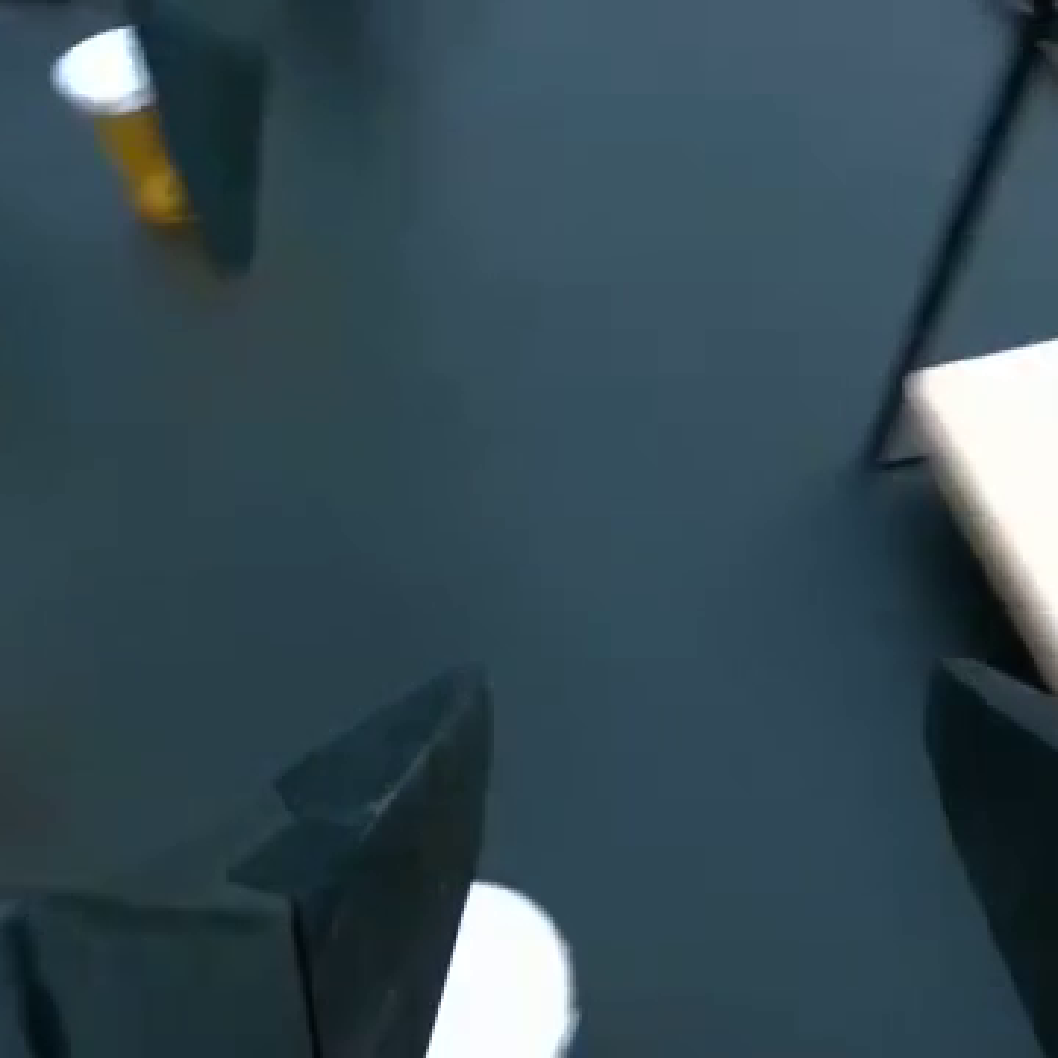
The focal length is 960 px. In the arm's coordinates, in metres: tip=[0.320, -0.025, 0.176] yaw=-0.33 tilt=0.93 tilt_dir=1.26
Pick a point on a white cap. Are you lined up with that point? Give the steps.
White cap: pixel (509, 985)
Where the gripper would land if it went straight down: (673, 959)
Error right in the image ≈ -0.036 m
Error up in the image ≈ -0.015 m
Image right, in the arm's axes = (cos(yaw), sin(yaw)) = (cos(-0.33), sin(-0.33)) = (0.946, -0.324)
Image up, in the arm's axes = (-sin(yaw), cos(yaw)) = (0.324, 0.946)
Move = error right * image right + error up * image up = -0.036 * (0.946, -0.324) + (-0.015) * (0.324, 0.946) = (-0.039, -0.003) m
Target = tip + move = (0.320, -0.025) + (-0.039, -0.003) = (0.281, -0.028) m
Distance to move = sqrt((-0.039)^2 + (-0.003)^2) = 0.039 m
Lined up (within 0.02 m)? 0.039 >= 0.02, so no
